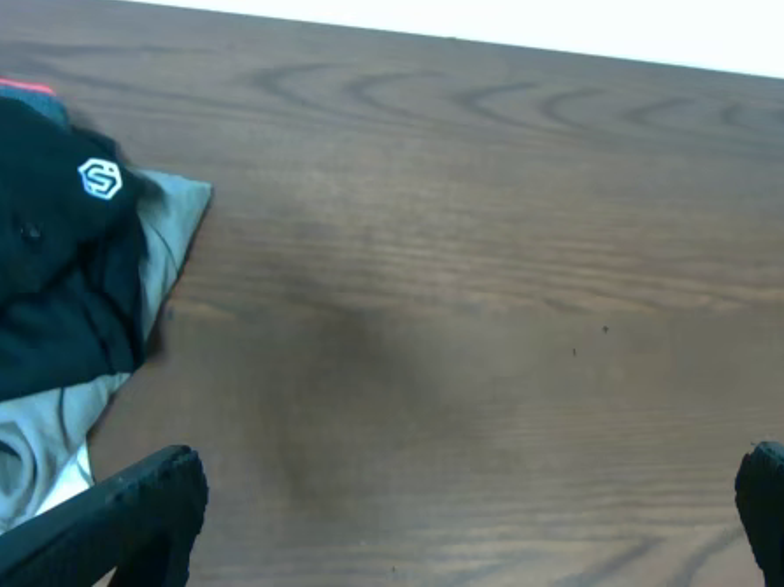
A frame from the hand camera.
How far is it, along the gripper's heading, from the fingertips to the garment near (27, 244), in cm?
The garment near (27, 244) is 18 centimetres ahead.
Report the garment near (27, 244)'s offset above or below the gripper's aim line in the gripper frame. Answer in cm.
Move 4 centimetres down.
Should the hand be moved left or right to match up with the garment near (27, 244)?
Pretty sure it's left.
